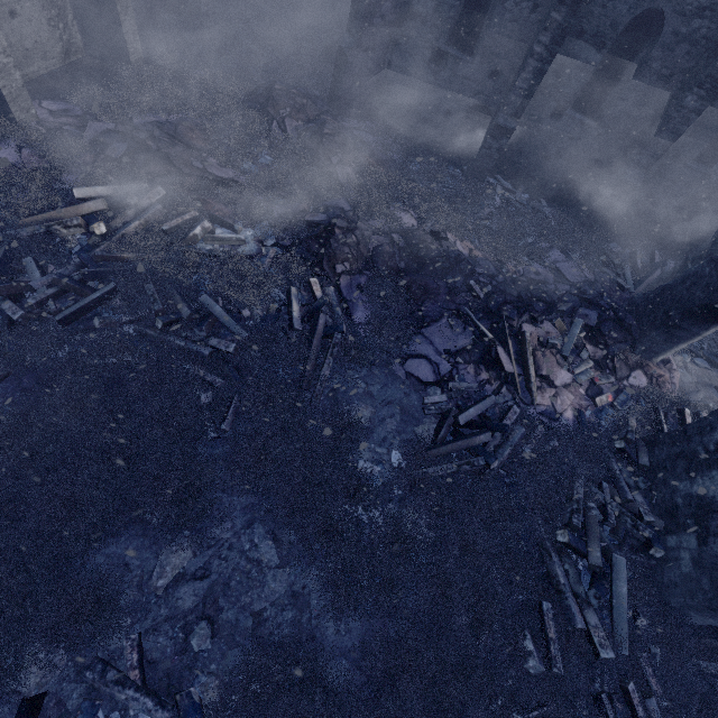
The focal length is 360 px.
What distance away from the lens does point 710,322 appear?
856 cm

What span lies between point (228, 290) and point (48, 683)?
633cm

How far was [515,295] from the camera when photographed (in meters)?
9.05

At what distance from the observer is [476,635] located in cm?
554

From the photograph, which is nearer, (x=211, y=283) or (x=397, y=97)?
(x=211, y=283)

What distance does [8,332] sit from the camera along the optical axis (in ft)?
19.2

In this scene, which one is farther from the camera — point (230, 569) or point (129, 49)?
point (129, 49)

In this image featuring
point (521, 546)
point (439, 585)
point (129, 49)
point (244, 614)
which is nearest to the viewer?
point (244, 614)

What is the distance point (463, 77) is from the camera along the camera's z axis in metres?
11.3

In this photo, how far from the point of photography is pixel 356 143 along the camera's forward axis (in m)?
11.4

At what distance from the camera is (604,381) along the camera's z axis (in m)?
9.18

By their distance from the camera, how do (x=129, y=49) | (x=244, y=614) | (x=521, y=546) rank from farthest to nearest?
(x=129, y=49), (x=521, y=546), (x=244, y=614)

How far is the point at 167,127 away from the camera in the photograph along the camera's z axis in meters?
9.35

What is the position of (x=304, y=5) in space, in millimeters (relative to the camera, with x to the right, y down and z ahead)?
(-2468, -16052, 16281)

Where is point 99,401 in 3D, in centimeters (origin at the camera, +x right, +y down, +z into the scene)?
(-415, 67, 573)

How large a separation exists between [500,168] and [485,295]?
695cm

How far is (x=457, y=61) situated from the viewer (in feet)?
36.3

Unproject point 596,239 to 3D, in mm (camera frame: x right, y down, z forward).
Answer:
(8246, -4152, 12477)

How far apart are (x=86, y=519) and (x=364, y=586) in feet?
13.1

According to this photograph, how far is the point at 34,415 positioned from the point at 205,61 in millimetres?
12666

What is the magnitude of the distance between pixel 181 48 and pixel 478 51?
9443 millimetres

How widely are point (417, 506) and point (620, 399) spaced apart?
254 inches

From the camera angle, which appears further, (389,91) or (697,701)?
(389,91)
